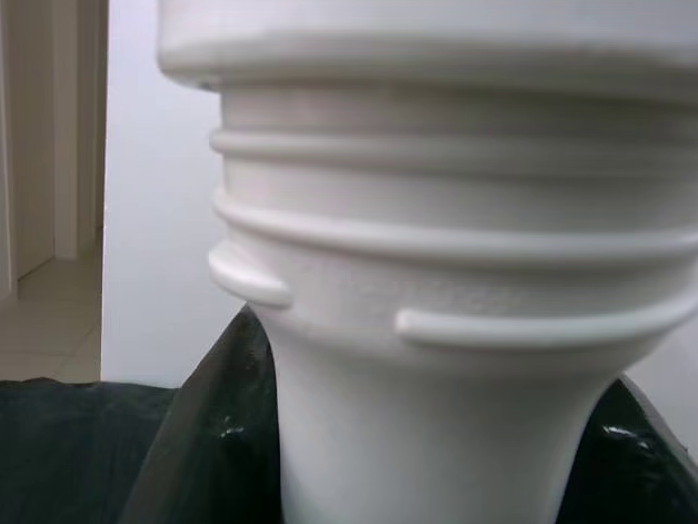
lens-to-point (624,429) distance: 63 millimeters.
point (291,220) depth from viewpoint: 62 millimeters.
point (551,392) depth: 63 millimeters.
